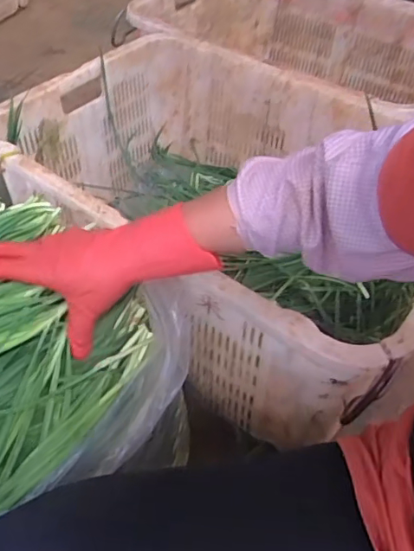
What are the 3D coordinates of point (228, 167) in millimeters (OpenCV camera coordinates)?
(42, -217, 1046)

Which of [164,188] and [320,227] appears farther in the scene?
[164,188]

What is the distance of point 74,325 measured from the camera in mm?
502

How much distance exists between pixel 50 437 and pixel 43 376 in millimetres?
58

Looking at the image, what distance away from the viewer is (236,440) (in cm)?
77.8

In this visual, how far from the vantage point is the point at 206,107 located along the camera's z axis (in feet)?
3.27

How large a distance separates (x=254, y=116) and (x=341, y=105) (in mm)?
179

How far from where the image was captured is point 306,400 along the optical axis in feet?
2.05

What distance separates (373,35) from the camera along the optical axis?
1129 mm

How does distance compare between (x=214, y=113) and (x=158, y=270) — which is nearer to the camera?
(x=158, y=270)

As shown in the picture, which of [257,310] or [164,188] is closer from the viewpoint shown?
[257,310]

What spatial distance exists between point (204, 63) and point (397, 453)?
73.2 centimetres

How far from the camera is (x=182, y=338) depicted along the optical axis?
0.56 m

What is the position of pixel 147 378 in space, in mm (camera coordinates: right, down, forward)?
(-55, 96, 494)

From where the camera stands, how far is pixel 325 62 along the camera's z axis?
1.30m

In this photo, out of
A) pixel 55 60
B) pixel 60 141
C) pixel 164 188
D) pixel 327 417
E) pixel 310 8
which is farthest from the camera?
pixel 55 60

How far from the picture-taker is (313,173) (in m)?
0.41

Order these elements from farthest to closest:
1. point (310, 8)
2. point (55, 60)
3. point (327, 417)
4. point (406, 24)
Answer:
point (55, 60)
point (310, 8)
point (406, 24)
point (327, 417)

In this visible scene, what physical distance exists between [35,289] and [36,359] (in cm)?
6.5

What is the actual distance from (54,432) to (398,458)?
0.948ft

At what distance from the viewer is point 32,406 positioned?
479 mm

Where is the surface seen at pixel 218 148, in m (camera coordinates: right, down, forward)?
(0.023, -0.255, 1.042)

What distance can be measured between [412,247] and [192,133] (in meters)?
0.78
